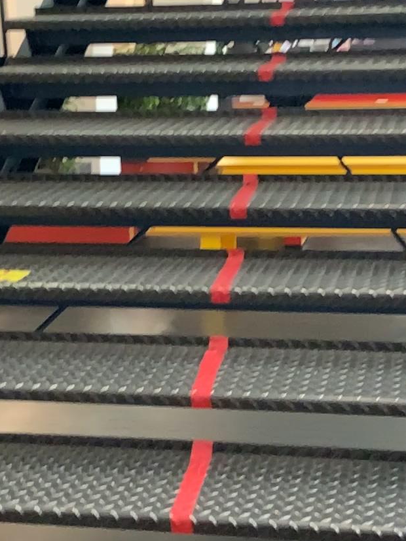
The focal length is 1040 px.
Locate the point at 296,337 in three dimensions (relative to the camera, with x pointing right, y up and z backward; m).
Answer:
(0.24, -0.17, -2.62)

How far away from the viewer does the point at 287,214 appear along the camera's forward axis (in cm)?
297

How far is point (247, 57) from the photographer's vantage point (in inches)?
139

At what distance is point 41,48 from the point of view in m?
3.79

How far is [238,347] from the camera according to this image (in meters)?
2.65

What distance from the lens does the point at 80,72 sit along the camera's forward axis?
3.54 meters

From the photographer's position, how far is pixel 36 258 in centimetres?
308

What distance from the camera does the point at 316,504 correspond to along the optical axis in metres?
2.26

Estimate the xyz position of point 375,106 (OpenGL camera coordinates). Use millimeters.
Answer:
(528, 501, -3165)

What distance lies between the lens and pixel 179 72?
348 centimetres

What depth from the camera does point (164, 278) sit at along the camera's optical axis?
2906 mm
